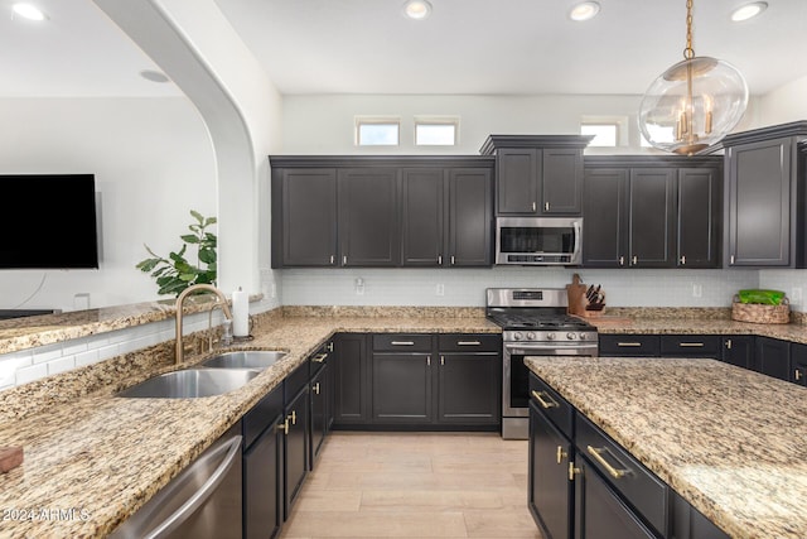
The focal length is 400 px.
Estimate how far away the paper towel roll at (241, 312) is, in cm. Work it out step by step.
Edges: (240, 287), (241, 338)
True span ≈ 34.4 cm
Span in the image = sqrt((241 - 240)^2 + (338 - 287)^2) = 51 px
Depth = focal length * true span / span in the image = 400 * 34.4 / 51 = 269.8 cm
